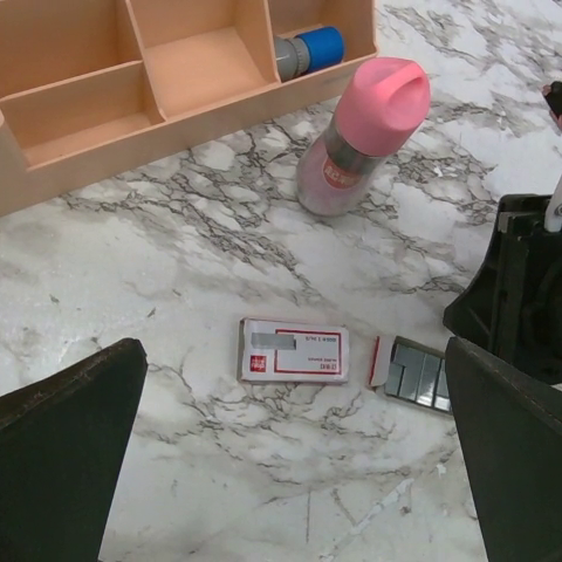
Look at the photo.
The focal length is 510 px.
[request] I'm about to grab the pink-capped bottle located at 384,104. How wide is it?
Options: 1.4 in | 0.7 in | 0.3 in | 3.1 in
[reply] 1.4 in
